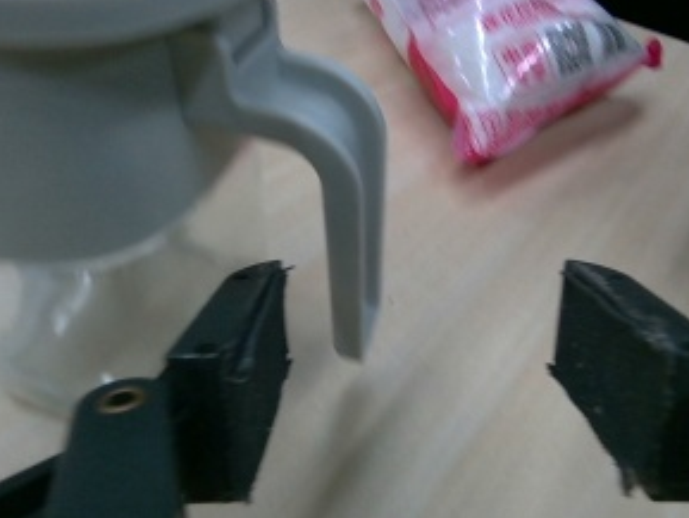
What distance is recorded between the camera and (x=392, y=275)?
18.5 cm

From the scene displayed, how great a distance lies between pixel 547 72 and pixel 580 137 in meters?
0.047

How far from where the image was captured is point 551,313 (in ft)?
0.578

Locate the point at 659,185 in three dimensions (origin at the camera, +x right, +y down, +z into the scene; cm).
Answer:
(14.7, -3.5, 23.0)

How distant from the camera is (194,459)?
7.1 centimetres

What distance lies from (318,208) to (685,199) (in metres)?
0.166

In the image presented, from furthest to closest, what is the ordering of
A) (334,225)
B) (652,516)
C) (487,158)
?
(487,158), (652,516), (334,225)

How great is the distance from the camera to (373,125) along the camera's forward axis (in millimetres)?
103

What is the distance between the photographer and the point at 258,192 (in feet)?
0.696

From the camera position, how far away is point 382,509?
0.131m

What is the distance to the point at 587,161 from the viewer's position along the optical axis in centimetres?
23.9

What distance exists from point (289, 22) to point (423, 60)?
117mm

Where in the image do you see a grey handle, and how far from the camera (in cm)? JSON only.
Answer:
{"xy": [349, 177], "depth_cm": 9.6}

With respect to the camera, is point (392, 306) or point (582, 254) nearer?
point (392, 306)

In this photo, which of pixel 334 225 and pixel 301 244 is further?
pixel 301 244

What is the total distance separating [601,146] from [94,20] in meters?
0.243

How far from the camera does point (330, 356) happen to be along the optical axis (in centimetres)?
16.1

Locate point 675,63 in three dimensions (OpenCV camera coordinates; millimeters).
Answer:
(215, -127, 320)
